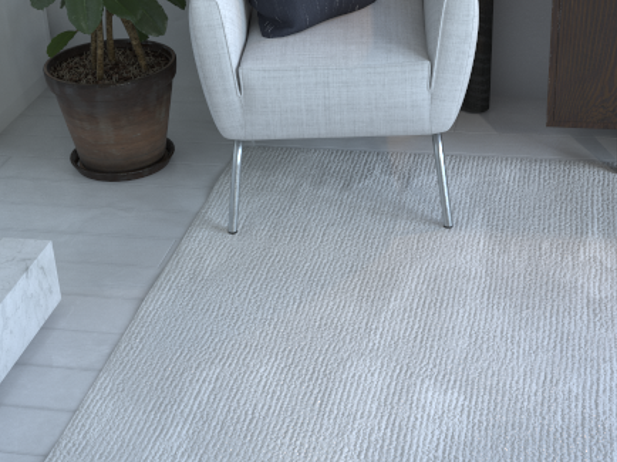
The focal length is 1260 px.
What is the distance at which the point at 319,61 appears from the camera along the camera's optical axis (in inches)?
102

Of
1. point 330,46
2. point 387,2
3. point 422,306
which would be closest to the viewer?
point 422,306

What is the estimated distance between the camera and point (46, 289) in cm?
244

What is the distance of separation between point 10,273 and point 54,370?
0.65 ft

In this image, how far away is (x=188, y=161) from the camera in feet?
10.2

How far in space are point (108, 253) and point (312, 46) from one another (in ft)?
2.04

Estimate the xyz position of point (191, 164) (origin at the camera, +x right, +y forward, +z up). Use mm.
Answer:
(-289, 3103, 164)

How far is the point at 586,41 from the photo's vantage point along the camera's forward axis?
2762 millimetres

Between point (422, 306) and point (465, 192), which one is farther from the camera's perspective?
point (465, 192)

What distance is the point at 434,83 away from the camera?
2.59 meters

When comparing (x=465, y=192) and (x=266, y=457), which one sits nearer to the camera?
(x=266, y=457)

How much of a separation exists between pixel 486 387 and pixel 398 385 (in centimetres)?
15

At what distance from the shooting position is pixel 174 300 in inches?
99.0

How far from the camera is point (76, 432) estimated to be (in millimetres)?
2145

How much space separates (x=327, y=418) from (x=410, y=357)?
9.2 inches

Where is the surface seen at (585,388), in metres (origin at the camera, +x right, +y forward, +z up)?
(0.48, 2.18, -0.27)

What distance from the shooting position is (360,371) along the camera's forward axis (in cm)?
227

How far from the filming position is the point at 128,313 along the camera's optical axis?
2494mm

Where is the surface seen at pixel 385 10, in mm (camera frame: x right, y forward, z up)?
(172, 2818, 489)

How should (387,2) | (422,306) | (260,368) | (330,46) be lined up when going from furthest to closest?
1. (387,2)
2. (330,46)
3. (422,306)
4. (260,368)

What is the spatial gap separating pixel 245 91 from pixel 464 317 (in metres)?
0.66

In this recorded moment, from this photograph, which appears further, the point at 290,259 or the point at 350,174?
the point at 350,174

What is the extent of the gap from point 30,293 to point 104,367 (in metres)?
0.21
